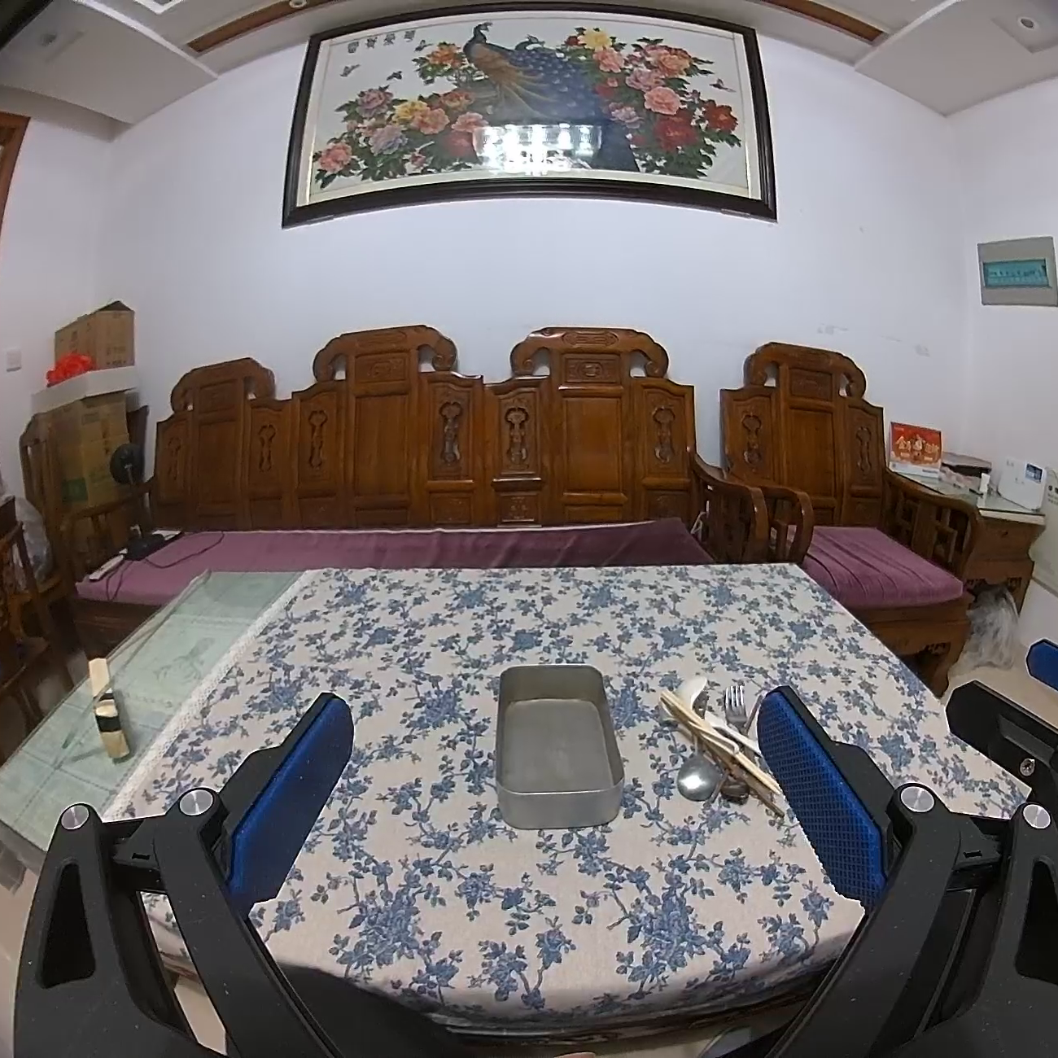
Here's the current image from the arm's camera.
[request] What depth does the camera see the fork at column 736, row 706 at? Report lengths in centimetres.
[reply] Roughly 60.0 centimetres from the viewpoint.
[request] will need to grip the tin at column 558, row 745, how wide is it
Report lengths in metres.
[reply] It's about 0.137 metres across.
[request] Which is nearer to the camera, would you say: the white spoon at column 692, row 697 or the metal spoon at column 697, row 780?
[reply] Should be the metal spoon.
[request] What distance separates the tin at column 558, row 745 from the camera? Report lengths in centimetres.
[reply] The camera is 54.2 centimetres from the tin at column 558, row 745.
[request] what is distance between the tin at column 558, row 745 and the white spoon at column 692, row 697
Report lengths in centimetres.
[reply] The distance is about 17.4 centimetres.
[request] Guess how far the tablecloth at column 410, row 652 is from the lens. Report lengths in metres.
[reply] Close to 0.720 metres.
